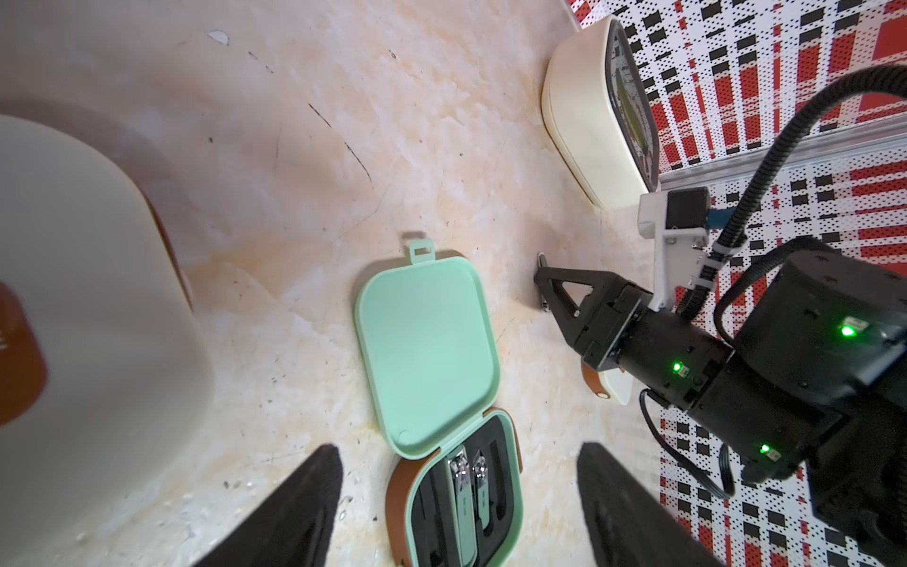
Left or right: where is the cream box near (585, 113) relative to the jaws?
right
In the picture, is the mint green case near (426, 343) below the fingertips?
no
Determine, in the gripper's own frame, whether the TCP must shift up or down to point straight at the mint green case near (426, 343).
down
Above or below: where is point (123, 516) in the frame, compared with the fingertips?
below
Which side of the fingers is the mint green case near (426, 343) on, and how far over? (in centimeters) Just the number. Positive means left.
1.9
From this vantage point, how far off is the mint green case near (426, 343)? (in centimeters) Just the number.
21.0
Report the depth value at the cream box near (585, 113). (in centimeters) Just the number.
31.2
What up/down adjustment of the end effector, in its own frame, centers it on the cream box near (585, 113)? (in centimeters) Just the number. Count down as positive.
-8.4
